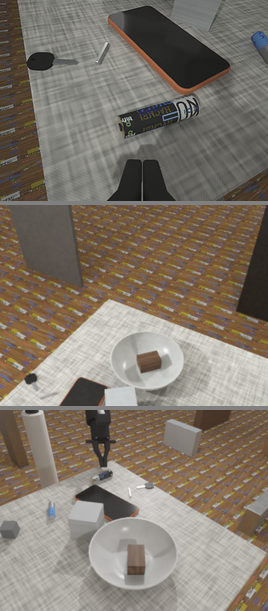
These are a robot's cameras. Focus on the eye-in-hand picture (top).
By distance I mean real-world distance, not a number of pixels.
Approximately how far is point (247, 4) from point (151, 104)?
0.954 feet

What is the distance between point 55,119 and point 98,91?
0.045 m

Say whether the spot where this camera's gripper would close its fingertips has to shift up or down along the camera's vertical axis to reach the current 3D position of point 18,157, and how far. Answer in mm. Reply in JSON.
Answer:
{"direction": "down", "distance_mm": 273}

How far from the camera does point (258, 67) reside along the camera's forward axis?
198 millimetres

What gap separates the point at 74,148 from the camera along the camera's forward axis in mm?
127

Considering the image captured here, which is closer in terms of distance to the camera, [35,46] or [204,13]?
[35,46]

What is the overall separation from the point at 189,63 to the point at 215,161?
0.332ft

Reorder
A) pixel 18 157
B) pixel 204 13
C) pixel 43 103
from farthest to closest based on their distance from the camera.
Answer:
pixel 18 157, pixel 204 13, pixel 43 103

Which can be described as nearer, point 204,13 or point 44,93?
point 44,93

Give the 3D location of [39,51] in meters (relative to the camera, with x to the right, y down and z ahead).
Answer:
(-0.106, -0.055, 0.190)

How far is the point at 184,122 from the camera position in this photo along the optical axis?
0.483ft

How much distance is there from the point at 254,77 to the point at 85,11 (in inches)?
9.33

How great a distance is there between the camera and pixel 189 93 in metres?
0.163

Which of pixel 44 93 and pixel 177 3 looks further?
pixel 177 3

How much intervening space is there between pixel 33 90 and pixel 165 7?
9.13 inches

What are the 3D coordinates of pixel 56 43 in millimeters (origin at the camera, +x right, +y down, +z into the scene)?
(-91, -67, 200)

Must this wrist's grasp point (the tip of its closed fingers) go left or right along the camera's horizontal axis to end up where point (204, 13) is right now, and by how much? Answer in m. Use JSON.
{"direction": "right", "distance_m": 0.088}

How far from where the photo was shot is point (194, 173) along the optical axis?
122 millimetres

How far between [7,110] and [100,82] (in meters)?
1.237

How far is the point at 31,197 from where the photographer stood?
0.833m

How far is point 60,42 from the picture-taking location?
0.661 ft

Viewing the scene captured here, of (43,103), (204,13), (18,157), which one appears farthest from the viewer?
(18,157)

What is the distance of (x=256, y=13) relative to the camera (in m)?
0.282

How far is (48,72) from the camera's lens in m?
0.172

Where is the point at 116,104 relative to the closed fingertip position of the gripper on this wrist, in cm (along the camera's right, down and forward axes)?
(-2.1, -4.0, 4.5)

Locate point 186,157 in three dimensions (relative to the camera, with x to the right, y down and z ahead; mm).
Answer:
(39, 43, 129)

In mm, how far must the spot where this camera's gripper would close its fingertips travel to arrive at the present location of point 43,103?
102
